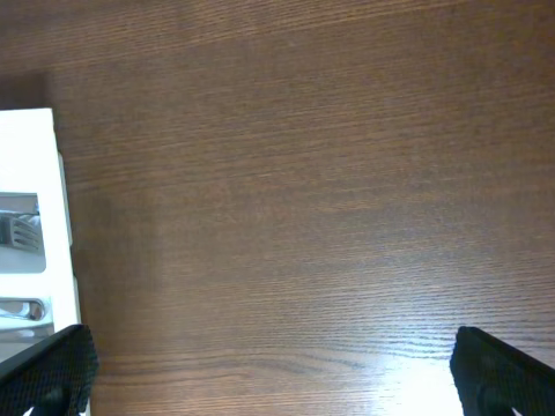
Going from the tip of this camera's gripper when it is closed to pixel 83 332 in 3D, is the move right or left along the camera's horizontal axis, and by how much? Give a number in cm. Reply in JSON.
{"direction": "left", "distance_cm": 4.5}

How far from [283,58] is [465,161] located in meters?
0.161

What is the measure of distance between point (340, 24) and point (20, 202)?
29.3cm

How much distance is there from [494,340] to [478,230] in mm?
243

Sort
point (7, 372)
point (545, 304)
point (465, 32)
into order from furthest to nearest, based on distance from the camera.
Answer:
point (545, 304) → point (465, 32) → point (7, 372)

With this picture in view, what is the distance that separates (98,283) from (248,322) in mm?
131

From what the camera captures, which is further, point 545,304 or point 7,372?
point 545,304

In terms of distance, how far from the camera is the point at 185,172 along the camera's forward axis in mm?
300

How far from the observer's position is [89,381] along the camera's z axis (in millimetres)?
93

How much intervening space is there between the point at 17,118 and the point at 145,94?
0.089m

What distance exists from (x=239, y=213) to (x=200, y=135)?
0.069 meters

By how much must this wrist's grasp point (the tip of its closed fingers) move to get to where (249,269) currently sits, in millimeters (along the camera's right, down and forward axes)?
(-21, 16, 214)

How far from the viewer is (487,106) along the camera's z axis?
0.286 m

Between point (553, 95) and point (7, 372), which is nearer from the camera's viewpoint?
point (7, 372)

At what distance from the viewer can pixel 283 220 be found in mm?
303

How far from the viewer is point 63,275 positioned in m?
0.264

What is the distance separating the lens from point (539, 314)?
0.305 metres

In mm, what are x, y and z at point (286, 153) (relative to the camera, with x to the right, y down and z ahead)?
(7, -43, 296)

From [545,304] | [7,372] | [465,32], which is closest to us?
[7,372]

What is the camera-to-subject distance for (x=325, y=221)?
11.86 inches

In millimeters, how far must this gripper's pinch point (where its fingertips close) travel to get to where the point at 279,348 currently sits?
237

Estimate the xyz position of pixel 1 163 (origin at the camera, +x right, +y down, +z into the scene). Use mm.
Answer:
(-225, -36, 298)

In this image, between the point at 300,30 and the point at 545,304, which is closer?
the point at 300,30

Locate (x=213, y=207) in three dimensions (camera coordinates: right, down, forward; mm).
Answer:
(-52, 0, 303)

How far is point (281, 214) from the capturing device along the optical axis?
11.89 inches

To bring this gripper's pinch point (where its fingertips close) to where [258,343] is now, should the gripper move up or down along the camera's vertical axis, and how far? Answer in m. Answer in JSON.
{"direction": "down", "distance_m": 0.080}

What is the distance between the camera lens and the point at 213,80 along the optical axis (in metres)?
0.290
